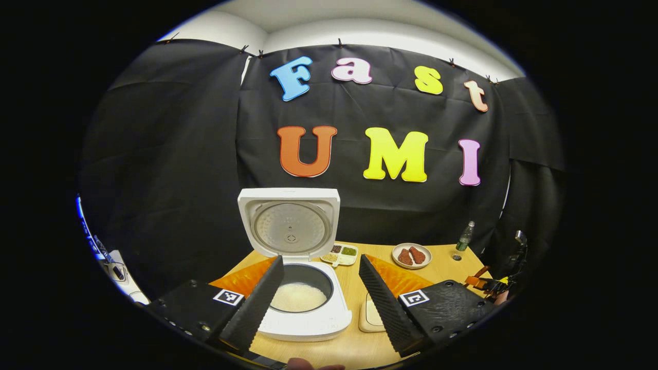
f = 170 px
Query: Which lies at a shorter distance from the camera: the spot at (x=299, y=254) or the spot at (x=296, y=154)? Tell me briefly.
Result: the spot at (x=299, y=254)
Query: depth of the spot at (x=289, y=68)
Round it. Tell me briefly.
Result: About 71 centimetres.
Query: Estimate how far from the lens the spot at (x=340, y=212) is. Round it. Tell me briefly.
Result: Roughly 84 centimetres.
